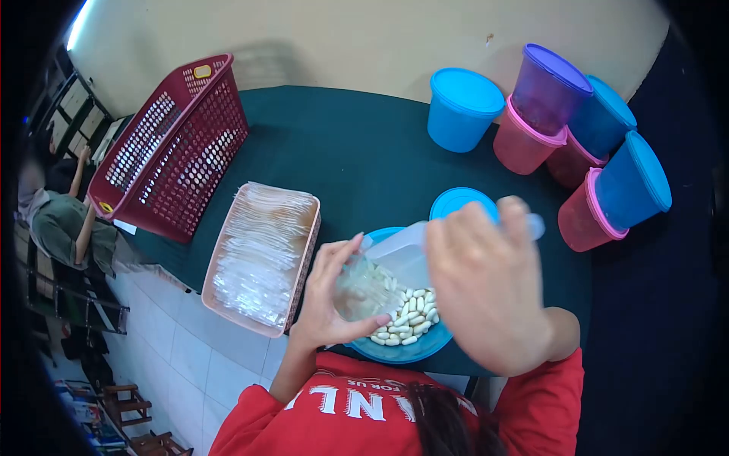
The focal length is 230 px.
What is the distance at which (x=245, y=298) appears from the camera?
439mm

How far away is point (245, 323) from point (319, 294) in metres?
0.32

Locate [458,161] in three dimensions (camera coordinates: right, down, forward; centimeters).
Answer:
(30.9, -21.0, 76.3)

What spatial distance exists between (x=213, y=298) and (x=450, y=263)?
548mm

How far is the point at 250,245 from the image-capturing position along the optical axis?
1.491 ft

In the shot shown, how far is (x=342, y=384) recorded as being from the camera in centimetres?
22.2

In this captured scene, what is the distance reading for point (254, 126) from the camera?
2.199 feet

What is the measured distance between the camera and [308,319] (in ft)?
0.73

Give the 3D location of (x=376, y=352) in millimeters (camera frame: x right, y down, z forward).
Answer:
(12, 238, 374)

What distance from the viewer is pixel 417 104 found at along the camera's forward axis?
0.74 meters

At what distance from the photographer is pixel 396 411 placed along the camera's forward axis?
18.4 centimetres

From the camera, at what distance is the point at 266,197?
1.582 ft

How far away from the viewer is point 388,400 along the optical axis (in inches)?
7.93

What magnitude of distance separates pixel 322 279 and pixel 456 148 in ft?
1.93

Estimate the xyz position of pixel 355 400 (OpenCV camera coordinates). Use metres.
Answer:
(-0.016, 0.190, 0.192)
